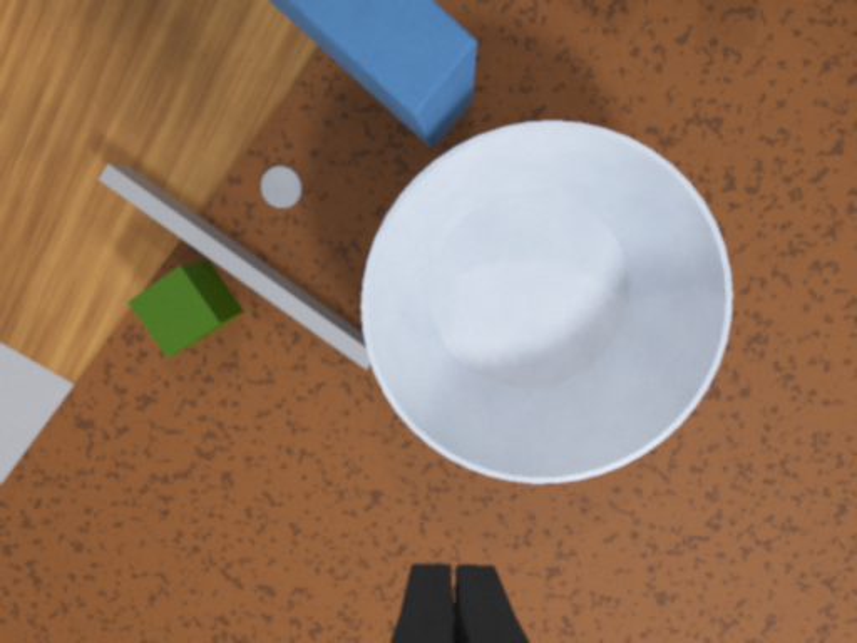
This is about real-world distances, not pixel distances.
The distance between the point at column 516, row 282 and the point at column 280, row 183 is 5 inches.
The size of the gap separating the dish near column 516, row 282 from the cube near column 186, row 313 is 3 inches.
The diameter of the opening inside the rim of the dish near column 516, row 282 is 5 inches.
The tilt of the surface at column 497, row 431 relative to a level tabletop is 67 deg.
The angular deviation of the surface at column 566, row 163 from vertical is 25 deg.
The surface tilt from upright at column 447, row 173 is 17 deg.
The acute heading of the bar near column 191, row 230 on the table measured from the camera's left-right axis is 36 deg.
